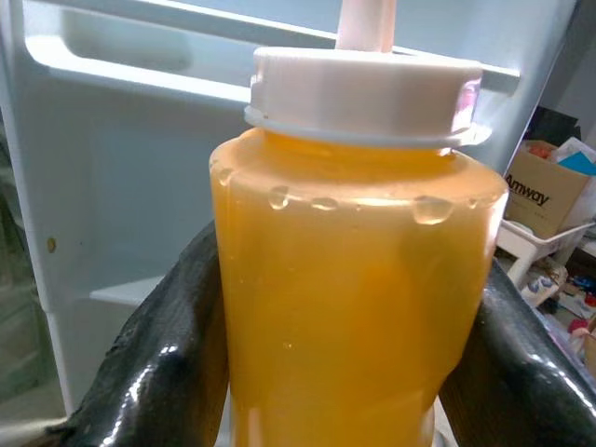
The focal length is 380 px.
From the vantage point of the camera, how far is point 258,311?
0.06m

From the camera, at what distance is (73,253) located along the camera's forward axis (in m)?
0.36

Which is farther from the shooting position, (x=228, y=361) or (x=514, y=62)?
(x=514, y=62)

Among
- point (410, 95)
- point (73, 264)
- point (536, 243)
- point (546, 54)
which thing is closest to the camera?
point (410, 95)

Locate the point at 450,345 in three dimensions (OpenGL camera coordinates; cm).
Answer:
(2.5, -2.1, -6.1)

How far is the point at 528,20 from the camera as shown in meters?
0.23

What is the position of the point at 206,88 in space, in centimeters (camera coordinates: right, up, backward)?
(-6.2, 8.8, -25.5)

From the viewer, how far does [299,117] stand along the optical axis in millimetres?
59

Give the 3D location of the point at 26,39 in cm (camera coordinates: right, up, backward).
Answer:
(-18.2, 12.0, -25.0)

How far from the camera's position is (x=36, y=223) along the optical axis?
31.6cm

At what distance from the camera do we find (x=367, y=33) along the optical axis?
6.3cm

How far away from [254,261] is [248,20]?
231 millimetres

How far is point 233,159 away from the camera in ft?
0.20

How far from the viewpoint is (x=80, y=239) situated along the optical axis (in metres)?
0.37

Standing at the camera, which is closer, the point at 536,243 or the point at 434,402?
the point at 434,402

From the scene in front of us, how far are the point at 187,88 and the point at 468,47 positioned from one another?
0.691 ft

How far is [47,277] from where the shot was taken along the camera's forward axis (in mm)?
339

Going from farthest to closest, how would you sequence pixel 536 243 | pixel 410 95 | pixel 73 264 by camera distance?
pixel 536 243, pixel 73 264, pixel 410 95

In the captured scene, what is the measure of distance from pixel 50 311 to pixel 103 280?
52mm

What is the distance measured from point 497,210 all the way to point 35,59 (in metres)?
0.30

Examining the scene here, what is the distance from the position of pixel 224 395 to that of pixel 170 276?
0.03 m

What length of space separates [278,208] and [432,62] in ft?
0.10

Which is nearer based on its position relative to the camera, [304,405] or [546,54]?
[304,405]
